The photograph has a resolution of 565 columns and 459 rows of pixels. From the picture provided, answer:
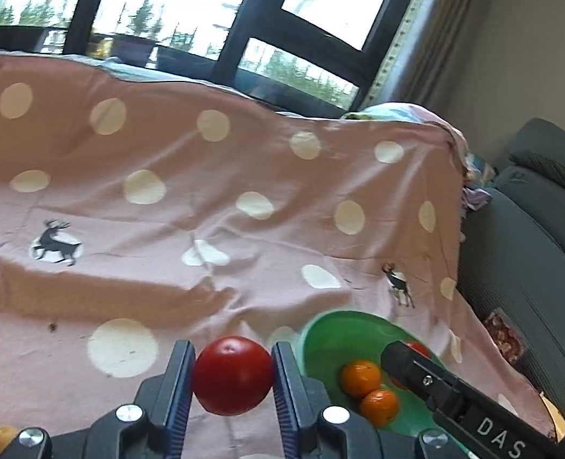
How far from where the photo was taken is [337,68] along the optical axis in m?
1.336

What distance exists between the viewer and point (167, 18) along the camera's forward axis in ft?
3.394

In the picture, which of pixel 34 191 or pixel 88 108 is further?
pixel 88 108

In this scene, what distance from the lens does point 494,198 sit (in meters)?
0.842

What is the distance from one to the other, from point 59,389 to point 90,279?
0.118 m

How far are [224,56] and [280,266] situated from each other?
38.14 inches

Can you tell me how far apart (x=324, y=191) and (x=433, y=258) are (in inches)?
11.25

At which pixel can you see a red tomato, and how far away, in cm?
(233, 376), 10.0 cm

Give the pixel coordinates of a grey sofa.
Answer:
[560,261]

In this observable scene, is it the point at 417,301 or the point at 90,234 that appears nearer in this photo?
the point at 90,234

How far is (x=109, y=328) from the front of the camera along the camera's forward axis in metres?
0.278

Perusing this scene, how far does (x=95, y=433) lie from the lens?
58mm

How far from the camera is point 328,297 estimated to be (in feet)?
1.513

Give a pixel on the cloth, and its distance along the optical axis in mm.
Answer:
(128, 240), 402 mm

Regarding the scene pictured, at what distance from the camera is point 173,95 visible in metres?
0.565

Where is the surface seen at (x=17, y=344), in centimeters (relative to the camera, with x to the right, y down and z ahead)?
(-23.1, 9.6, 20.9)

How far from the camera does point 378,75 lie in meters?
1.264

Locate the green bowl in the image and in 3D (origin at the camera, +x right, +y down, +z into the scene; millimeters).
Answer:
(331, 334), at (54, 111, 339)

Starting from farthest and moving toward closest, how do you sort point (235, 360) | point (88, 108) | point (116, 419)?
point (88, 108) > point (235, 360) > point (116, 419)

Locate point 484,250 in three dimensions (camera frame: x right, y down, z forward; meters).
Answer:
(0.524, 0.037, 0.738)

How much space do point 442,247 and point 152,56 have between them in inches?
47.15
